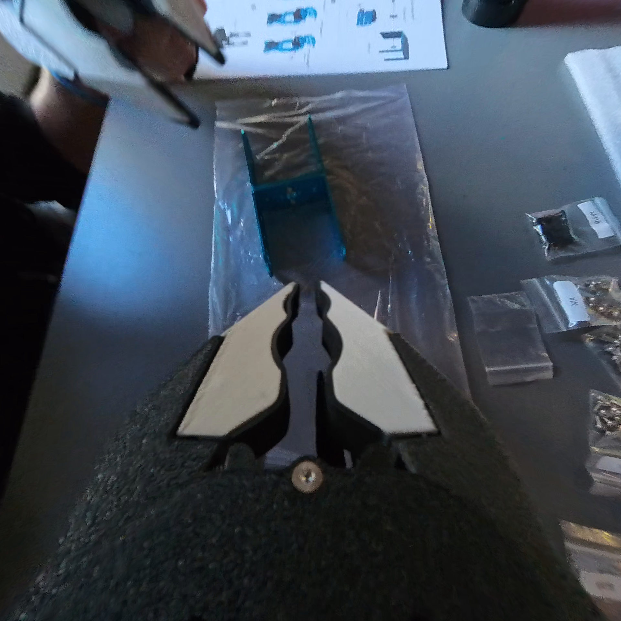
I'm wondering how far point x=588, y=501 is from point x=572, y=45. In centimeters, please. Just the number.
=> 37.0
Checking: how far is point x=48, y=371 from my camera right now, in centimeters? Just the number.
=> 19.1
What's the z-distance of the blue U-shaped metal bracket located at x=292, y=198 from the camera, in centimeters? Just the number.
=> 20.5
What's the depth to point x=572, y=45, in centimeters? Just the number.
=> 23.7
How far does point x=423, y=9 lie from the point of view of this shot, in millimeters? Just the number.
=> 261
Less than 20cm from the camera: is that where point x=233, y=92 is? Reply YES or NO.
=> NO
